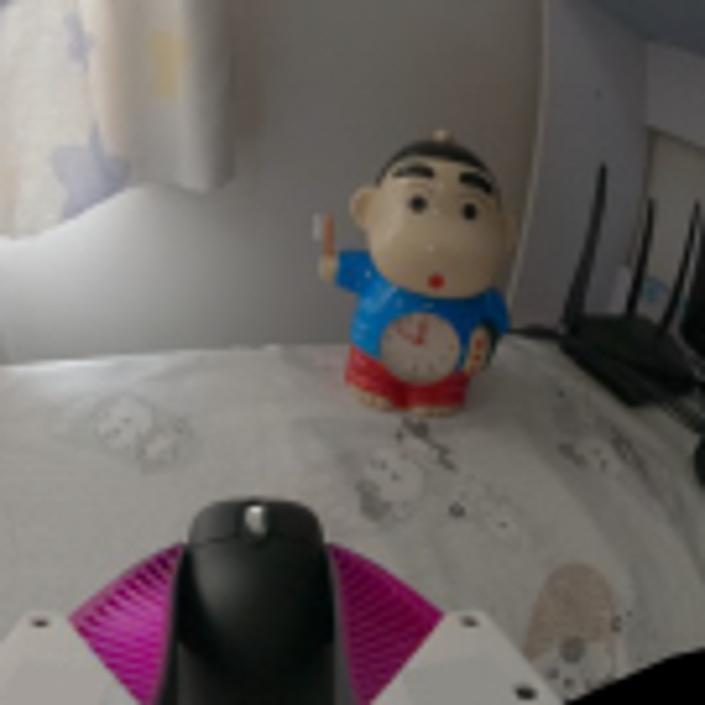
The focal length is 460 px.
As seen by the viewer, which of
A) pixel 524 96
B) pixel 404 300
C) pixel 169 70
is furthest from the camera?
pixel 524 96

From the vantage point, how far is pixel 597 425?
0.417m

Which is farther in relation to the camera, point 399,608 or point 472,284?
point 472,284

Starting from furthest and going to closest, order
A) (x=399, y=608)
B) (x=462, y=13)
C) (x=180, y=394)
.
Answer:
(x=462, y=13) → (x=180, y=394) → (x=399, y=608)

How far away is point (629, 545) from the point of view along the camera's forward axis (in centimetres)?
28.9

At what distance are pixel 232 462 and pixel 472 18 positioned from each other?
0.660m

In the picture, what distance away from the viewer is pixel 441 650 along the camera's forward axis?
8.6cm

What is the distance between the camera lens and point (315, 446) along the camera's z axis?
1.138 ft

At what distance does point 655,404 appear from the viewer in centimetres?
46.6

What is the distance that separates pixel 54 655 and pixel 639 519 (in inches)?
16.07

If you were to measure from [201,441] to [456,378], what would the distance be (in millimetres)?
216

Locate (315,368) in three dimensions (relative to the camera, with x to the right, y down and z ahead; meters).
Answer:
(-0.034, 0.015, 0.435)

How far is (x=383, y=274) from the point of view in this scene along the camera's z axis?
33.8 cm

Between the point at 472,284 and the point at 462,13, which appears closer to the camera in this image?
the point at 472,284

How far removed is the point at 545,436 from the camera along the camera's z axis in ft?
1.292

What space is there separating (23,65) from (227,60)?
227 mm

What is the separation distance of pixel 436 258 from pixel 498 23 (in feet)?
1.669

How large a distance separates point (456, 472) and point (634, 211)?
2.287ft

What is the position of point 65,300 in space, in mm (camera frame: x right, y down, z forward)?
(-434, -87, 599)

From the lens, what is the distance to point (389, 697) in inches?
2.75

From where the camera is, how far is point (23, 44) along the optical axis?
29.1 cm

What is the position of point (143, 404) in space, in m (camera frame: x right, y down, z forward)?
(-0.175, 0.044, 0.357)

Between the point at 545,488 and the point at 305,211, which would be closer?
the point at 545,488
